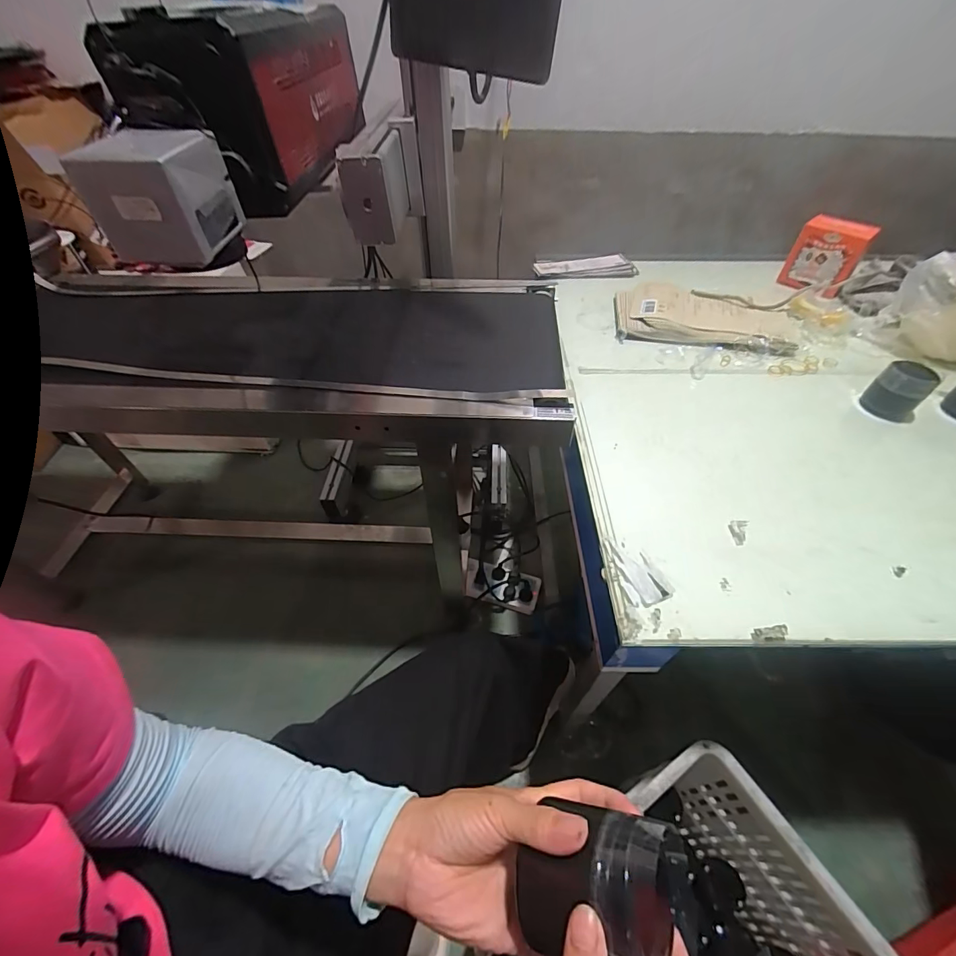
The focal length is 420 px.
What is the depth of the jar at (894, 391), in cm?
67.8
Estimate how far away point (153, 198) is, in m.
0.399
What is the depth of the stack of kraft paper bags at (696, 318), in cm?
86.0
